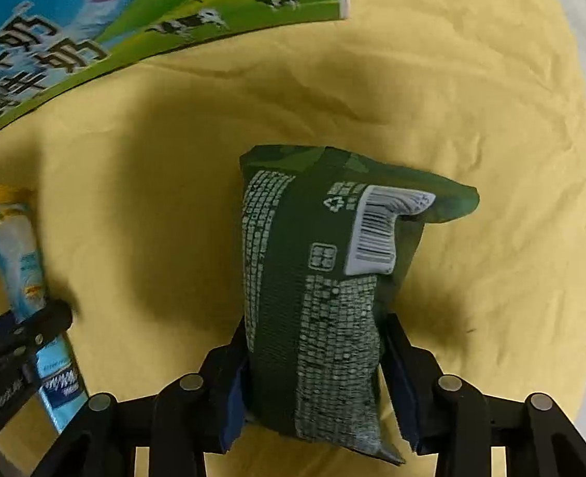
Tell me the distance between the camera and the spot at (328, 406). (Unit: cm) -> 7.9 centimeters, roughly.
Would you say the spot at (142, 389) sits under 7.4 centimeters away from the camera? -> Nope
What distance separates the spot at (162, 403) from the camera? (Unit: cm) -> It's about 6.3 centimeters away.
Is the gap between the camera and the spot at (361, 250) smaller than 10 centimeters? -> Yep
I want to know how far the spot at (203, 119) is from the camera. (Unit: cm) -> It's 12.9 centimeters away.
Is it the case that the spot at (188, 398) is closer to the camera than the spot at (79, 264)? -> Yep
